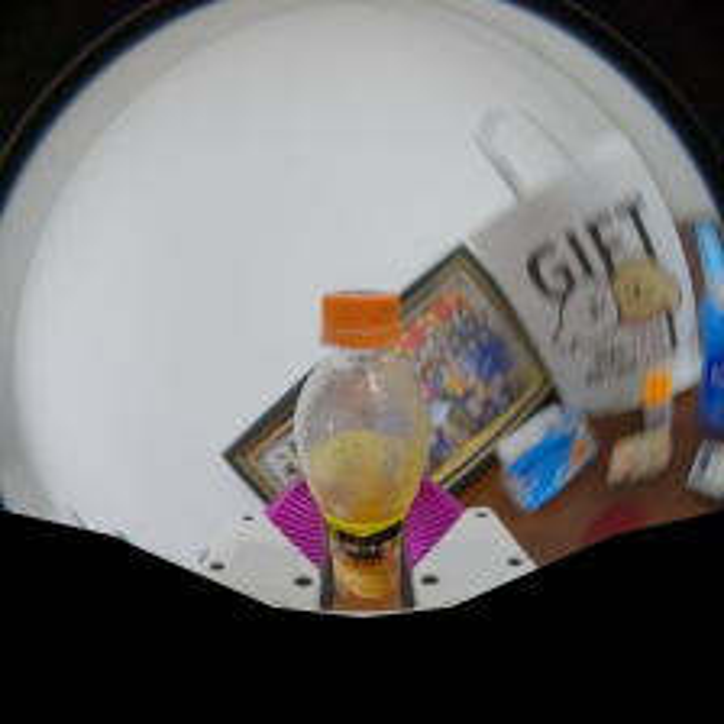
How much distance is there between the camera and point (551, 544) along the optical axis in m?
0.24

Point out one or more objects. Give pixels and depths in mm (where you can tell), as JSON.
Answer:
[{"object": "bottle", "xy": [363, 454]}, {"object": "gift bag", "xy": [583, 276], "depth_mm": 263}]

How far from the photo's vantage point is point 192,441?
0.55 metres

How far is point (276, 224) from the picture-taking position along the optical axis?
0.52 metres

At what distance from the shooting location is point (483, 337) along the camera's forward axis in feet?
1.61

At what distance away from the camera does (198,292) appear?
525 mm

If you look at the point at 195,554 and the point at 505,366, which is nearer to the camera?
the point at 505,366

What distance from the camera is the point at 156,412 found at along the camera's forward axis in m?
0.54

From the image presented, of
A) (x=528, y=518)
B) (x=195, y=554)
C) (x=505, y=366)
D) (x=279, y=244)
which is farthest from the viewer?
(x=195, y=554)

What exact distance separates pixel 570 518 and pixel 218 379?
2.224 ft

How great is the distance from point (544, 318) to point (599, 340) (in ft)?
0.31

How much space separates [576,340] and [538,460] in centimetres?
18.0

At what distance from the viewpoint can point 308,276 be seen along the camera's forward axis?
0.53 metres

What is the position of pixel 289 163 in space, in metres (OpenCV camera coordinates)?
(-0.168, -0.445, 0.505)

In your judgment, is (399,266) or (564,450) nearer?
(564,450)

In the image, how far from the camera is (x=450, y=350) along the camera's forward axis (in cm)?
49.2

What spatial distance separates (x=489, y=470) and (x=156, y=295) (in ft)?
2.67

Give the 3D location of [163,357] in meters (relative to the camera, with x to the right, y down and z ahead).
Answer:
(-0.465, -0.008, 0.533)
